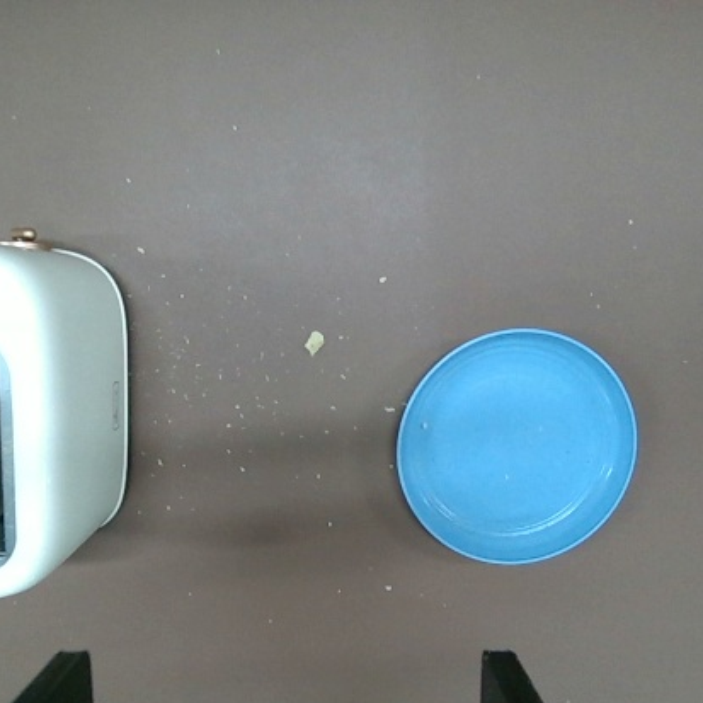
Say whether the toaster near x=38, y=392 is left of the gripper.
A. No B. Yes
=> B
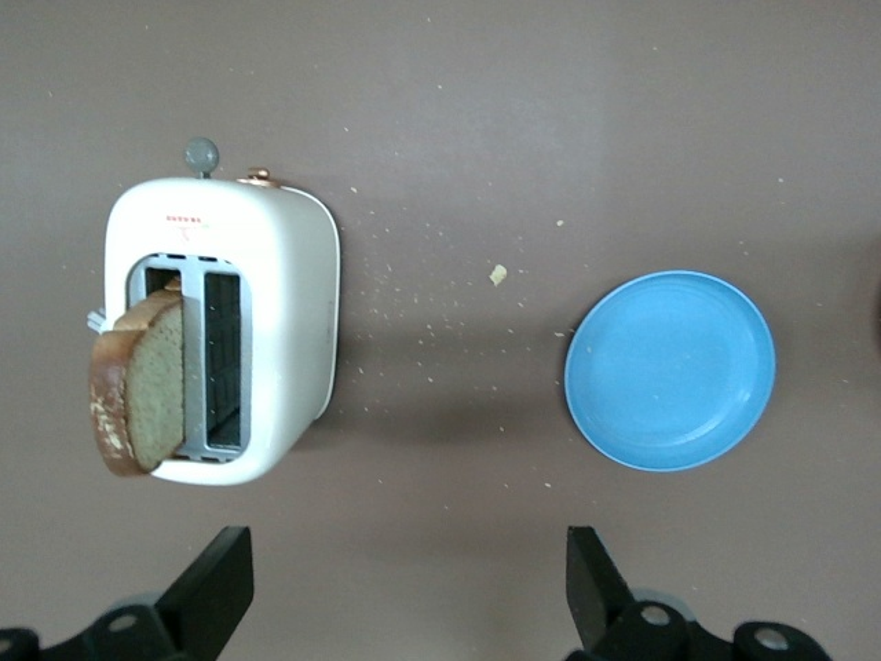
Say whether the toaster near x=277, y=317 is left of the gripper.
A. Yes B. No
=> A
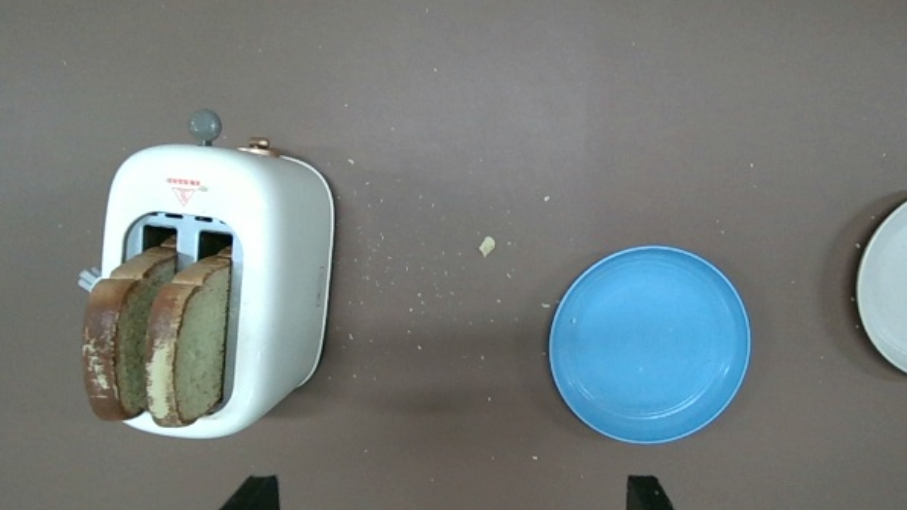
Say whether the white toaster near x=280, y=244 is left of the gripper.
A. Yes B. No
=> A
